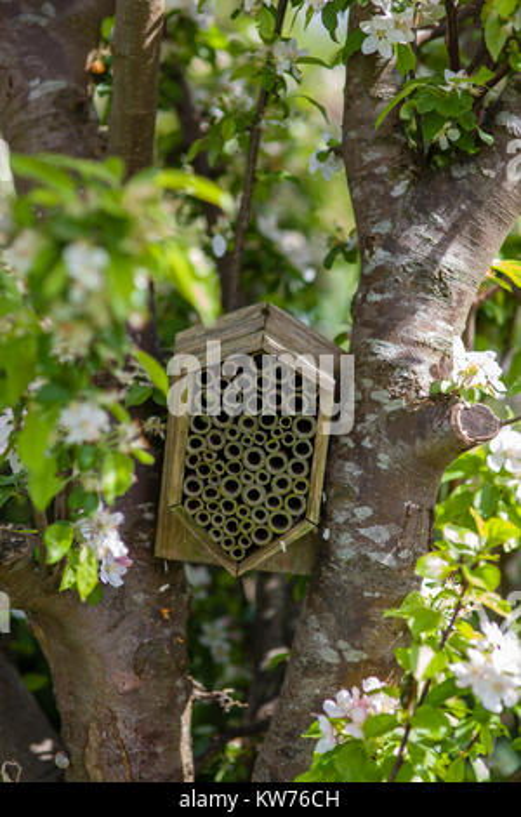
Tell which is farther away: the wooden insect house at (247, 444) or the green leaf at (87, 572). I think the wooden insect house.
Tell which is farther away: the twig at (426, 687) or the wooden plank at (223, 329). I think the wooden plank.
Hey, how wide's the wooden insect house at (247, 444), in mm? Around 136 mm, I'd say.
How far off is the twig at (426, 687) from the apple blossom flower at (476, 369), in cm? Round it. My estimate is 28 cm.
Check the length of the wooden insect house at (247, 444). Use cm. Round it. Estimated 23 cm.
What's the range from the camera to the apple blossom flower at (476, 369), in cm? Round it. Depth: 99 cm.
